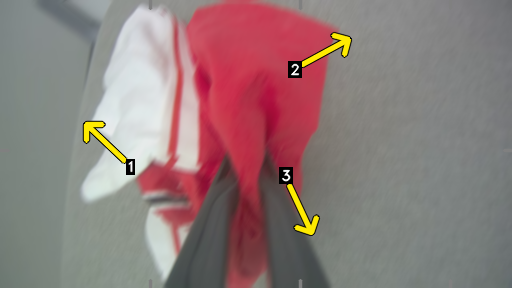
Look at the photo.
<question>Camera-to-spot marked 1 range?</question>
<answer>21.4 cm</answer>
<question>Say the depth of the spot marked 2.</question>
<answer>17.4 cm</answer>
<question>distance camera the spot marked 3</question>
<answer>15.3 cm</answer>
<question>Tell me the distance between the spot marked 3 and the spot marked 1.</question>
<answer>25.6 cm</answer>
